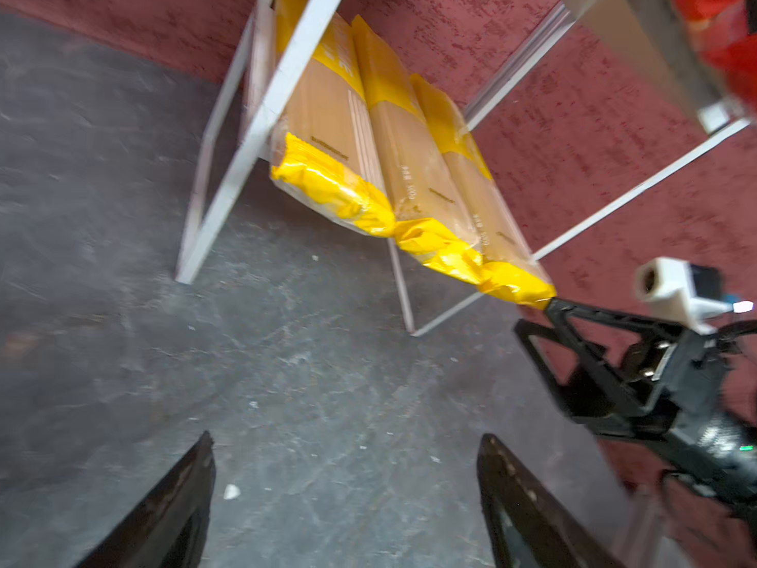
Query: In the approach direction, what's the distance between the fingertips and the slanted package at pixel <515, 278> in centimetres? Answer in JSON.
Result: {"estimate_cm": 16}
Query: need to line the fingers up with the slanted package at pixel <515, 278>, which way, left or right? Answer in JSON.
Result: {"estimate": "right"}
